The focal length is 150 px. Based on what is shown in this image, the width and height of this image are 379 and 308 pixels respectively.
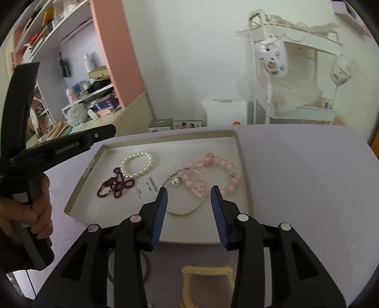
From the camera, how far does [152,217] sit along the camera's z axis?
0.08 metres

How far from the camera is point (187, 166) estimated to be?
24.0cm

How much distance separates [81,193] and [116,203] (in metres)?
0.09

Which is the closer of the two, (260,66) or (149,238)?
(149,238)

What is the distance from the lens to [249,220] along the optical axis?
2.84 inches

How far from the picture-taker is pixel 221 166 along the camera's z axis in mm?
223

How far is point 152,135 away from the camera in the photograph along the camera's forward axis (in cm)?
34.6

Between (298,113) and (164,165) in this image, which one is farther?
(298,113)

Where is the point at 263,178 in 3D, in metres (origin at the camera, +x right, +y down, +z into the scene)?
(0.113, 0.037, 0.199)

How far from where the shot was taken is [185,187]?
21.2cm

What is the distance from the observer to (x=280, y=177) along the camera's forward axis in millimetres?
193

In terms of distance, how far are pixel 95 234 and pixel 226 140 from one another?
0.24 metres

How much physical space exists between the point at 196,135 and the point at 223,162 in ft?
0.26

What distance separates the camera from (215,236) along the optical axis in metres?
0.15

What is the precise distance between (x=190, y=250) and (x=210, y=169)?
12.4cm

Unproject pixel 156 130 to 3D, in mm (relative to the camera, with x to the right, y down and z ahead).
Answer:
(-134, -97, 581)

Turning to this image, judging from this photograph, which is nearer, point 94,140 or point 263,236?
point 263,236
